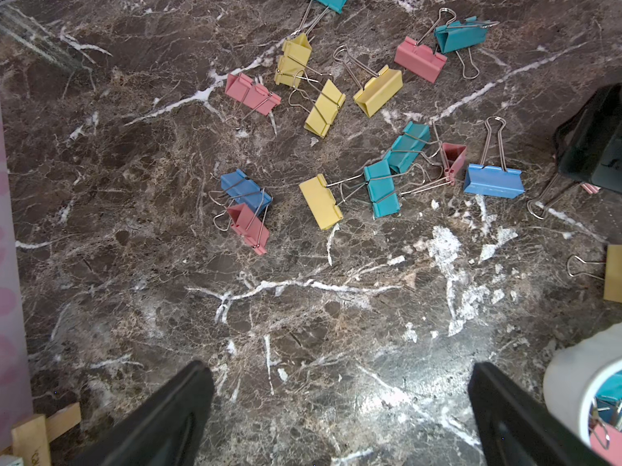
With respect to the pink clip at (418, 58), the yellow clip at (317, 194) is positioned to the left in the frame.
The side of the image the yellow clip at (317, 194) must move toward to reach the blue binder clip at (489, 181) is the right.
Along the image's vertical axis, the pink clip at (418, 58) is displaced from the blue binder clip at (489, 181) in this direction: up.
